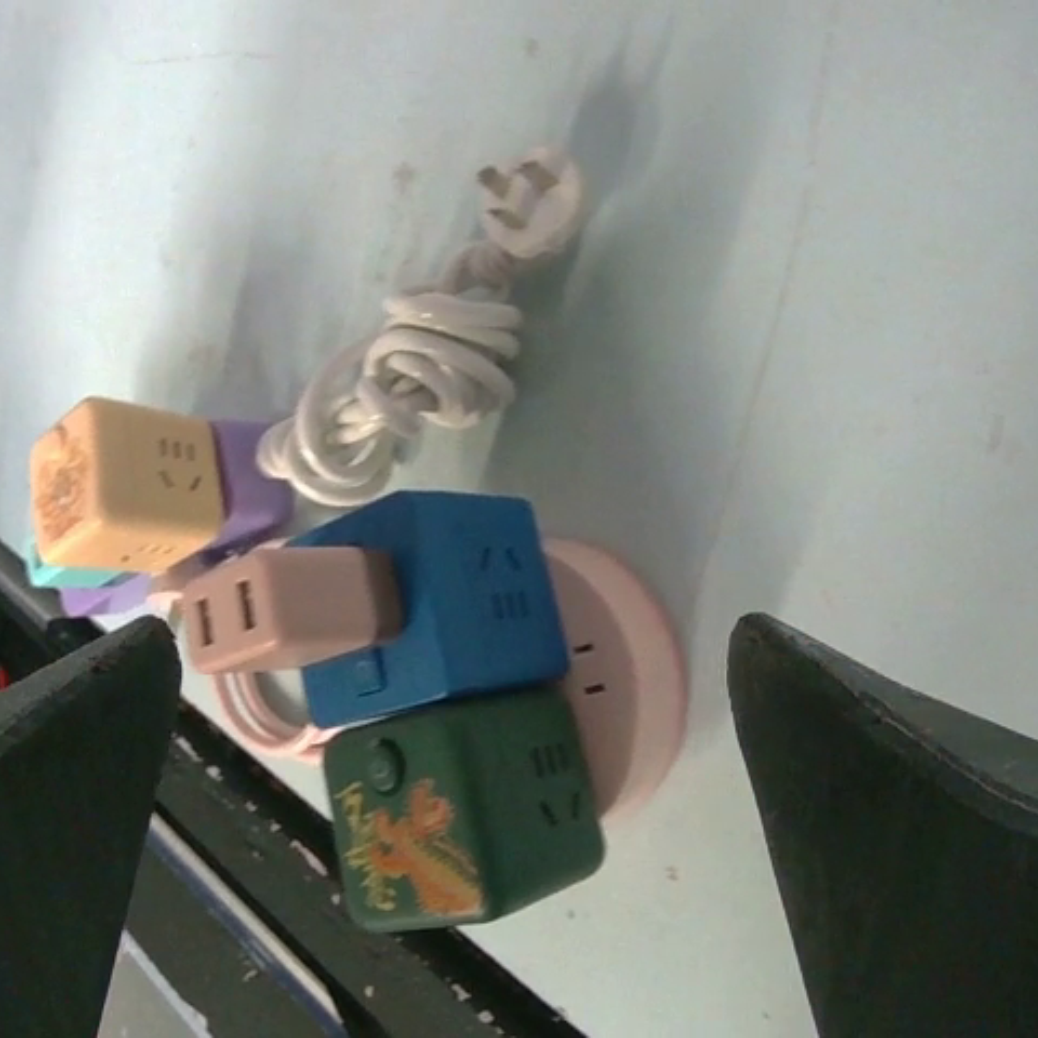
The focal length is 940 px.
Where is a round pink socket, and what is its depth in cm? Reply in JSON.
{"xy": [626, 680], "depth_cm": 28.4}
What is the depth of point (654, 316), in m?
0.306
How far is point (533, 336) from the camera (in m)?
0.337
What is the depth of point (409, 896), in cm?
25.0
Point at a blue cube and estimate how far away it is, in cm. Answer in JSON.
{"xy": [481, 643], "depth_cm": 26.0}
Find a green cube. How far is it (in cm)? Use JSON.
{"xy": [461, 783], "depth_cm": 24.4}
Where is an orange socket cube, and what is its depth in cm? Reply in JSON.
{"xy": [124, 459], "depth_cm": 36.5}
